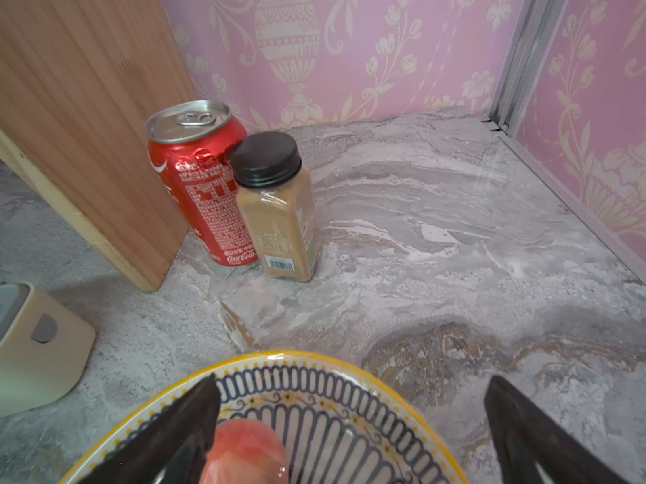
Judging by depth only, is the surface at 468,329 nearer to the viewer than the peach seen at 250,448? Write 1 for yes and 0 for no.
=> 0
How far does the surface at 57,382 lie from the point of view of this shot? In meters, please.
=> 0.196 m.
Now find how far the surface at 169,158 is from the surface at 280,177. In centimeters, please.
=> 6.9 cm.
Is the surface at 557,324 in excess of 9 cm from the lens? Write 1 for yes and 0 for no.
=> 1
